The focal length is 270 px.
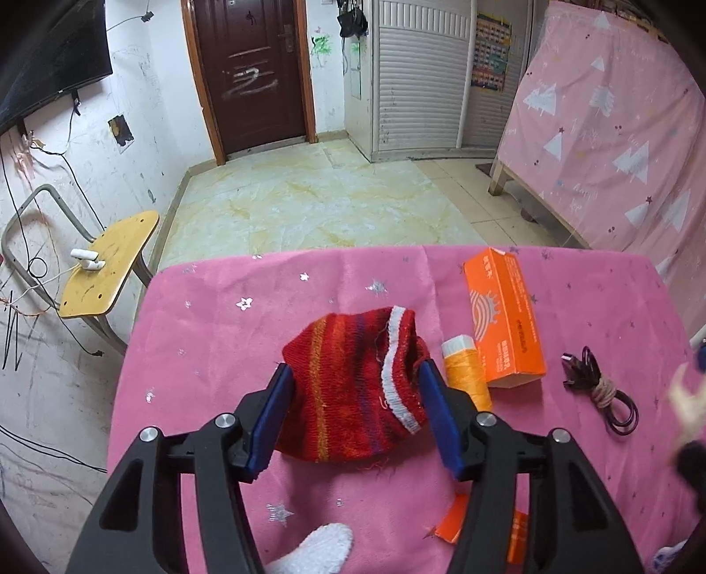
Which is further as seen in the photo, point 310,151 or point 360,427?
point 310,151

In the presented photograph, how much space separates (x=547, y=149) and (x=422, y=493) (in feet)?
5.14

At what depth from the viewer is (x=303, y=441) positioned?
0.337ft

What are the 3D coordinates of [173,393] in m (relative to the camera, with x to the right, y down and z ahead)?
(-0.106, 0.054, 0.126)

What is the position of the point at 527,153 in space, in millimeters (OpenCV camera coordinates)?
(949, -813, 1103)

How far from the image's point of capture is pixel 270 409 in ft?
0.27

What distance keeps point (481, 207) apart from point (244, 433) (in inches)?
66.58

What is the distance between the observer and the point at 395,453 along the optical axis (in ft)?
0.37

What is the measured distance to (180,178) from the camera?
166.8 cm

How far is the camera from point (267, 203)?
148.8 cm

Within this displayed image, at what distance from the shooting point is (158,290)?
6.72 inches

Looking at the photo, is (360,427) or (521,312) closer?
(360,427)

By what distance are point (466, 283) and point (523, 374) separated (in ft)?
0.25

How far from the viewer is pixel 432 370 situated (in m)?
0.10

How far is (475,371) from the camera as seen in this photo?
0.400ft

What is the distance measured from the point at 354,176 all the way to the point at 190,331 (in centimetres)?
169.6

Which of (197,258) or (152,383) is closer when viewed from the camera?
(152,383)

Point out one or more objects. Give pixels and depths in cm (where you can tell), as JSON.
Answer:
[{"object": "pink star-print tablecloth", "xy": [212, 335], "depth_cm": 14.9}, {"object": "orange thread spool", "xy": [465, 371]}, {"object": "red striped knitted sock", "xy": [353, 379], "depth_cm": 11.0}]
